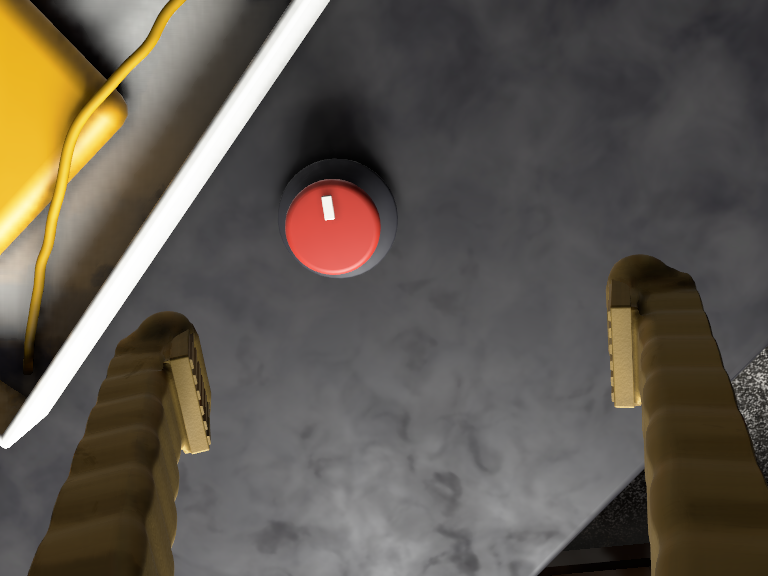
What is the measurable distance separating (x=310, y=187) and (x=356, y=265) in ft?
0.172

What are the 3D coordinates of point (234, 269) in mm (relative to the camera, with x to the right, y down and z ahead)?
(-98, -12, 427)

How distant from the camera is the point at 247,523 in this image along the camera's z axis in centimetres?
47.8

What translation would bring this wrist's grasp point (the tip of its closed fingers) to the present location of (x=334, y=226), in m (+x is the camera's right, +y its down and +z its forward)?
(-0.035, -0.053, 0.144)

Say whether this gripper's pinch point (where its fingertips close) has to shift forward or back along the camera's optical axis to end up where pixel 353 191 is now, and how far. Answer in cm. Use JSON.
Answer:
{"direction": "forward", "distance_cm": 13.8}

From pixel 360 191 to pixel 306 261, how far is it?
5.2 cm

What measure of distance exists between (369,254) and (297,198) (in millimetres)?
53

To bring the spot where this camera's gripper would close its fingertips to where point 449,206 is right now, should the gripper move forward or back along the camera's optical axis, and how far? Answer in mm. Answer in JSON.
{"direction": "forward", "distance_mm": 178}

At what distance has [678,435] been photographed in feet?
0.390

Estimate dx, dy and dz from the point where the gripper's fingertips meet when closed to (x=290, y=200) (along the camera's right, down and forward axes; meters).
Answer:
(-0.064, -0.072, 0.169)

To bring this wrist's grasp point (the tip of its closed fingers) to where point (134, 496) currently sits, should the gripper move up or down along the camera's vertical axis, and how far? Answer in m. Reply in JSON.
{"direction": "down", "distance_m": 0.023}

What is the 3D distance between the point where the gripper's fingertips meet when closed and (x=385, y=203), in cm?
18.2

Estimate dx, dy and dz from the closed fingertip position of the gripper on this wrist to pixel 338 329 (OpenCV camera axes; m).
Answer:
(-0.037, 0.010, 0.203)

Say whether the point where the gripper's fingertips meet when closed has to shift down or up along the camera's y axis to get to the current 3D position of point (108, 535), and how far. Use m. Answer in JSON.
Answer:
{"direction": "down", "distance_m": 0.025}

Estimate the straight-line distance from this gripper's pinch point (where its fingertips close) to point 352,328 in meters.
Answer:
0.204

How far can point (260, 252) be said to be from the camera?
423 mm

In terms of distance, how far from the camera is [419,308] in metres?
0.430

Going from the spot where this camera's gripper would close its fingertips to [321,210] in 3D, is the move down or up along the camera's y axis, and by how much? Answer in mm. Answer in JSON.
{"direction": "up", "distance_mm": 62}

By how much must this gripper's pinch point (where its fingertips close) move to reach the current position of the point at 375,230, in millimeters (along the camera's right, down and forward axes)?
(-11, -51, 144)

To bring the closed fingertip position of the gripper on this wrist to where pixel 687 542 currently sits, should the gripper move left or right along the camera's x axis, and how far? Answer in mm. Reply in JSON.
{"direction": "right", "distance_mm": 37}
